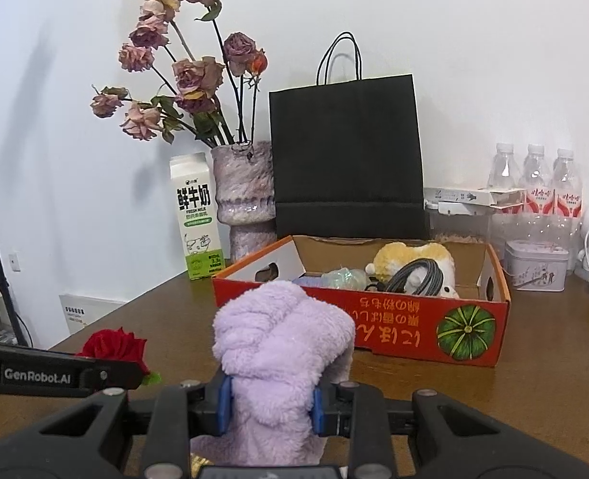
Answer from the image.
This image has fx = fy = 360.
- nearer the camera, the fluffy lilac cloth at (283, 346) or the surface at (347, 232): The fluffy lilac cloth at (283, 346).
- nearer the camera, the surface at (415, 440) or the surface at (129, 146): The surface at (415, 440).
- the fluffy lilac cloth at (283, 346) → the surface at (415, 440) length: 5.3 centimetres.
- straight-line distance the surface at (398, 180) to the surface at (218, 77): 32.6 centimetres.
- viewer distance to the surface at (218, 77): 52.6 centimetres.
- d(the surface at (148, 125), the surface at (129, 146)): 34.9 centimetres.
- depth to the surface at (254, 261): 48.8 centimetres.
